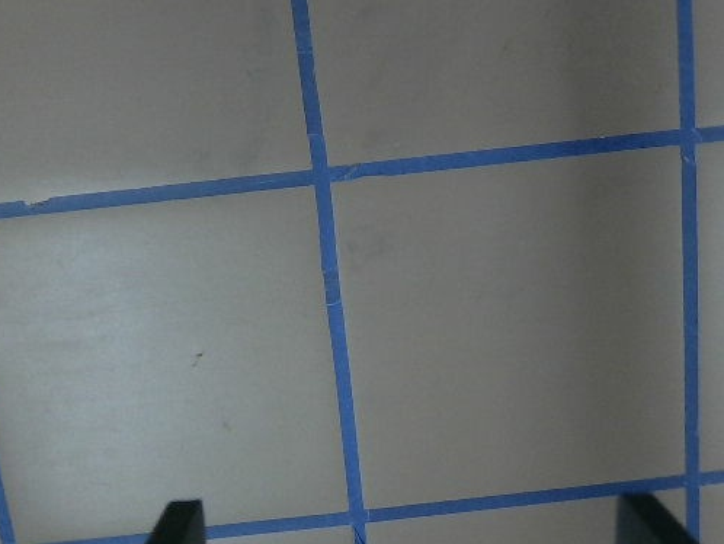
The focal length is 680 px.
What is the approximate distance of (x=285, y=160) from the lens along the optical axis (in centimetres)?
42.9

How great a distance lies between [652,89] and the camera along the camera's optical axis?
431 millimetres

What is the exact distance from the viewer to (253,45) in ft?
1.370

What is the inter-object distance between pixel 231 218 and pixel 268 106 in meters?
0.075

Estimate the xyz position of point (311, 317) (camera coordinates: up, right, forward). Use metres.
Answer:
(-0.030, -0.033, 0.446)

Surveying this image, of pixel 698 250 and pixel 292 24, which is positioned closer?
pixel 292 24

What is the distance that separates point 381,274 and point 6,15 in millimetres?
282

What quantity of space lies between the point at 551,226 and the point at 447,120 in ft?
0.320

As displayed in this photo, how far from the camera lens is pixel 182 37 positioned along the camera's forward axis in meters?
0.415

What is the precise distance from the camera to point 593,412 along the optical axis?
464 mm

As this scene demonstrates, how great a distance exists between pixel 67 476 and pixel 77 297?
0.125 m

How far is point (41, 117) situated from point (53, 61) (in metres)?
0.035

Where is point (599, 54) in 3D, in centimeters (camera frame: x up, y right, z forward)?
(13.7, 15.0, 42.7)

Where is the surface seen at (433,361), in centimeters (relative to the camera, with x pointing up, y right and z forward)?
(-6.0, 4.8, 45.4)

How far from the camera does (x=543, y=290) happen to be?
449mm

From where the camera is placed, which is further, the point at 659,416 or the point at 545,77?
the point at 659,416

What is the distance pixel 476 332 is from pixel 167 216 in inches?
8.49

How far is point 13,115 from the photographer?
1.373ft

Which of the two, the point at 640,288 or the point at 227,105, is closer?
the point at 227,105

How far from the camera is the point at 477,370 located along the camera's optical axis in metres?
0.456

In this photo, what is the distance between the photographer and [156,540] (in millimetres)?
126
